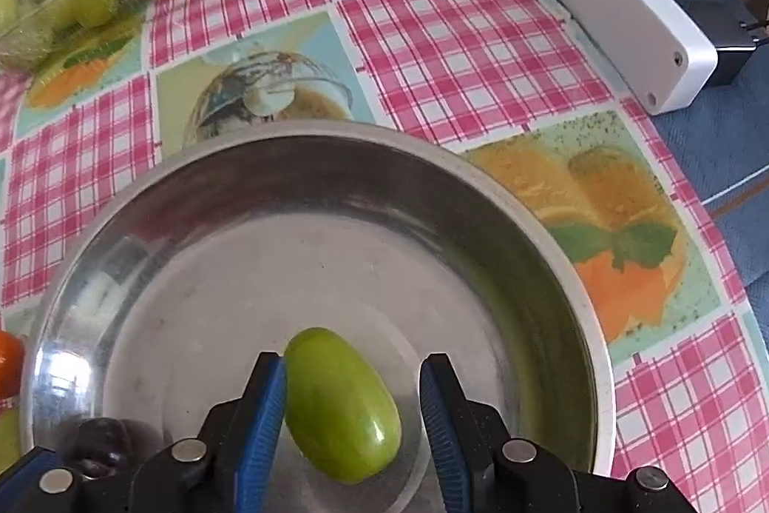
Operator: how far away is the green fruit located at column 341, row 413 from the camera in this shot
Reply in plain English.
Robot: Somewhere near 14.1 cm.
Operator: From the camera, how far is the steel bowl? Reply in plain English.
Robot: Roughly 20.0 cm from the viewpoint.
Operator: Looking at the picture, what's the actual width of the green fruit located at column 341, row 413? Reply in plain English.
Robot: Approximately 3.7 cm.
